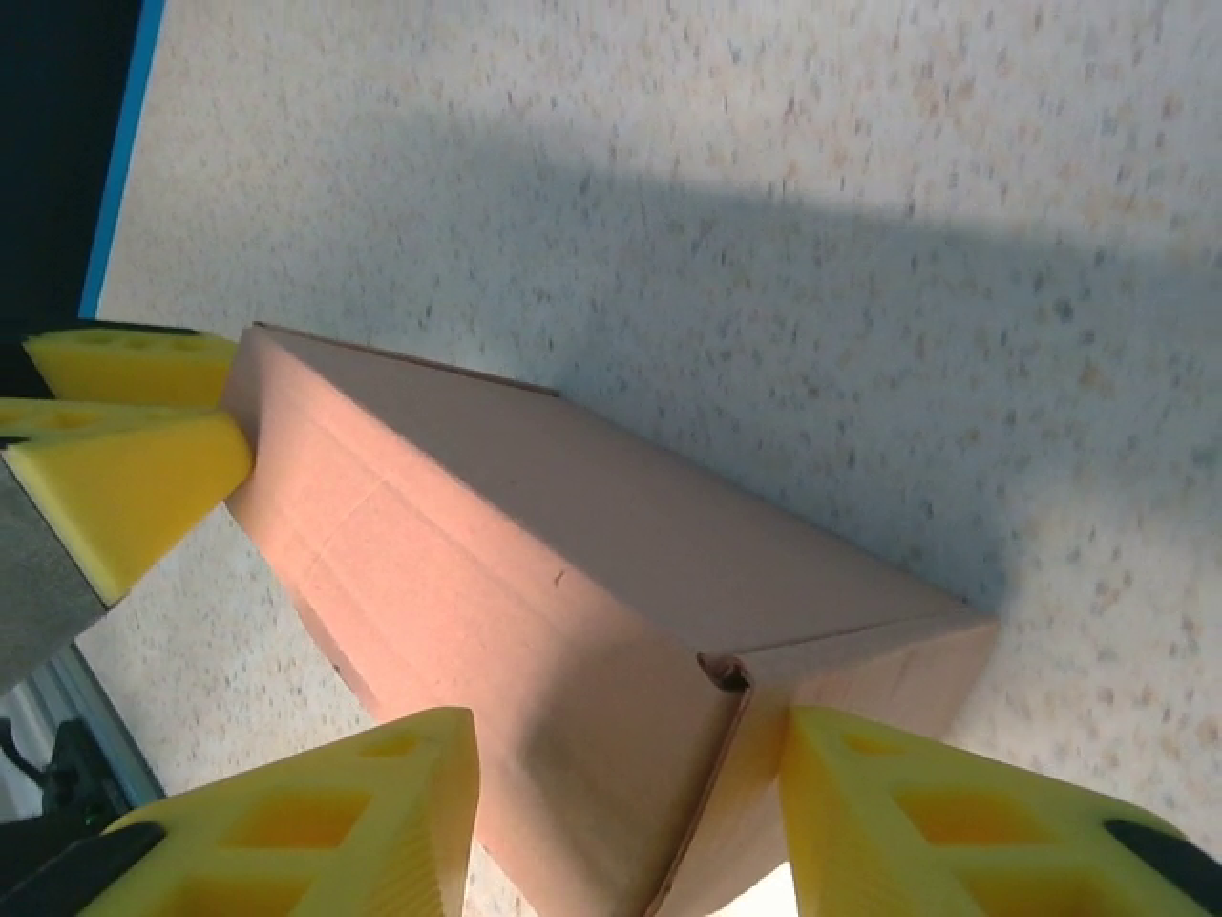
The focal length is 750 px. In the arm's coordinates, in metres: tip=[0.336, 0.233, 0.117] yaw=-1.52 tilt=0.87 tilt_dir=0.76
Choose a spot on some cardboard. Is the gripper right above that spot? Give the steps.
Cardboard: pixel (485, 549)
Spot straight below the gripper: (624, 744)
Error right in the image ≈ -0.023 m
Error up in the image ≈ 0.024 m
Image right, in the arm's axes = (cos(yaw), sin(yaw)) = (cos(-1.52), sin(-1.52)) = (0.051, -0.999)
Image up, in the arm's axes = (-sin(yaw), cos(yaw)) = (0.999, 0.051)
Move = error right × image right + error up × image up = -0.023 × (0.051, -0.999) + 0.024 × (0.999, 0.051) = (0.023, 0.024) m
Goal = tip + move = (0.336, 0.233) + (0.023, 0.024) = (0.359, 0.257) m
Length of the move = √(0.023² + 0.024²) = 0.033 m
Lined up (within 0.02 m)? 0.033 ≥ 0.02, so no
